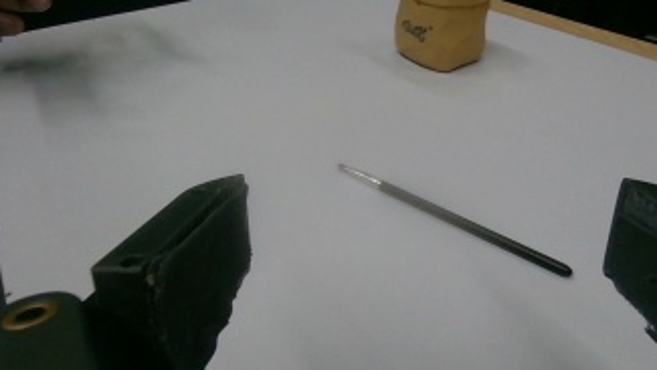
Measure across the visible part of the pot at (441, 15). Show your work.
Physical size ~ 7.7 cm
Edge pixels: (399, 5), (488, 5)
Apparent size = 488 - 399 = 89 px
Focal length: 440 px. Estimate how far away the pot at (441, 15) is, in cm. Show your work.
Depth = focal length * physical size / apparent size = 440 * 7.7 / 89 = 38.1 cm
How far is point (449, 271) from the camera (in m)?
0.22
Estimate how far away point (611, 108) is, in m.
0.34
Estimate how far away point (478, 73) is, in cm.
38.9
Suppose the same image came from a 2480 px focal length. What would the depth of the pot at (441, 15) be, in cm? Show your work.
Depth = focal length * physical size / apparent size = 2480 * 7.7 / 89 = 214.6 cm
